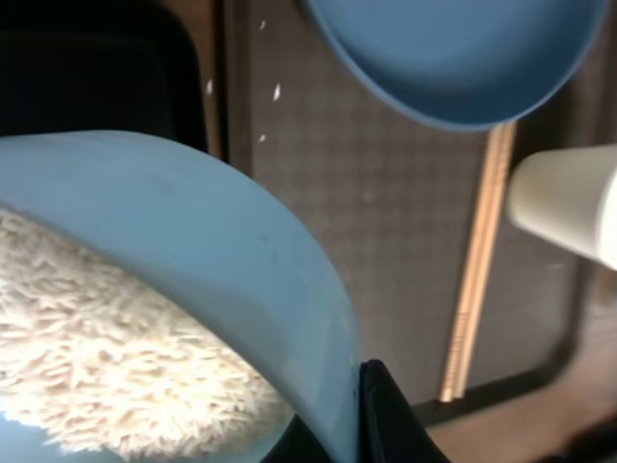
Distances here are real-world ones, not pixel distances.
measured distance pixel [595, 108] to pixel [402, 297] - 22.1 cm
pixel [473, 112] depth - 23.0 cm
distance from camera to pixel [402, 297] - 28.3 cm
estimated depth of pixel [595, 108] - 31.2 cm
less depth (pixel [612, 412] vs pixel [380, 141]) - pixel [380, 141]
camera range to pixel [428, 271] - 28.6 cm
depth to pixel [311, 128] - 23.5 cm
